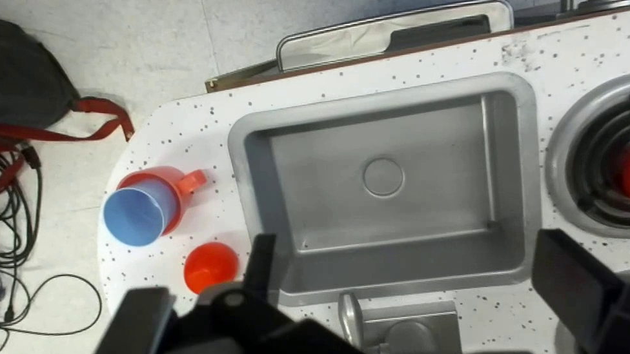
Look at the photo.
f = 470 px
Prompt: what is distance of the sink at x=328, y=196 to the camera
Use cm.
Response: approximately 48.2 cm

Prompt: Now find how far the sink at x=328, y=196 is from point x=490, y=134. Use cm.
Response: approximately 16.7 cm

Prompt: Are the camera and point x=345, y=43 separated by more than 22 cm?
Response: yes

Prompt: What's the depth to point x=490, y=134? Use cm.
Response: approximately 43.7 cm

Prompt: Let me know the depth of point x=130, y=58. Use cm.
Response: approximately 97.6 cm

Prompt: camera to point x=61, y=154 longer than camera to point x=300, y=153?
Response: yes

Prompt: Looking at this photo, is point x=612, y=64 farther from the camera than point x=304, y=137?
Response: no

